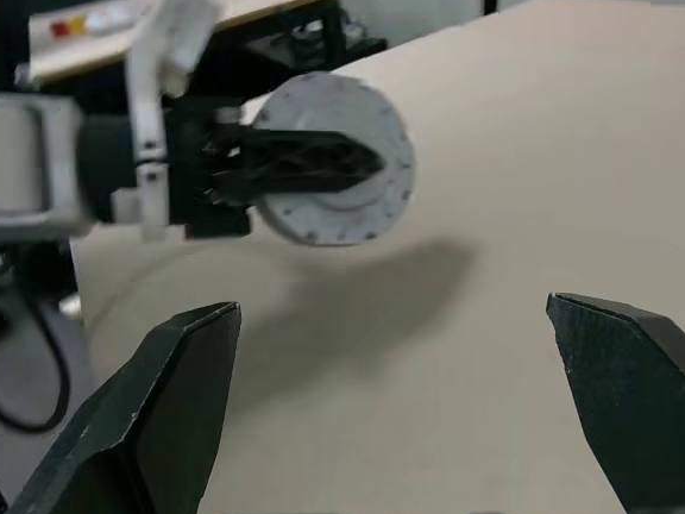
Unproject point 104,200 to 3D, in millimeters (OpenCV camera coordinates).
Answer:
(-100, -24, 195)

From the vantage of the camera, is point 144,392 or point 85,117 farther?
point 85,117

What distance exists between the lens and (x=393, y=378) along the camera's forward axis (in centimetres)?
22.3

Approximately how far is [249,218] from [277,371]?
3.23 inches

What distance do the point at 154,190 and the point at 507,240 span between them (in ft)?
0.657

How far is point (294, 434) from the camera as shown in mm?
210

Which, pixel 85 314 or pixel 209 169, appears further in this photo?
pixel 85 314

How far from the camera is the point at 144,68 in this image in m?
0.198

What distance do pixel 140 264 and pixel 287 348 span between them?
159 mm

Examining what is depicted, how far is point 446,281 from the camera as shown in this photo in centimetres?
26.6

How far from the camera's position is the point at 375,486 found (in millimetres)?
185

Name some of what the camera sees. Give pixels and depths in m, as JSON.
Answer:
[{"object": "lid", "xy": [363, 205], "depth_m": 0.237}]

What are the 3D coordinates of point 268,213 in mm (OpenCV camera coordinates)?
(-35, -20, 221)

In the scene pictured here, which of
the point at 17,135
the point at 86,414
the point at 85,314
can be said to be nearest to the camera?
the point at 86,414

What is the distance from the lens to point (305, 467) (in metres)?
0.197

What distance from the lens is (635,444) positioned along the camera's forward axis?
0.239 feet

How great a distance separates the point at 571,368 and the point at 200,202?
159 mm

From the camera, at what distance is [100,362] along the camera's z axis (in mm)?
276
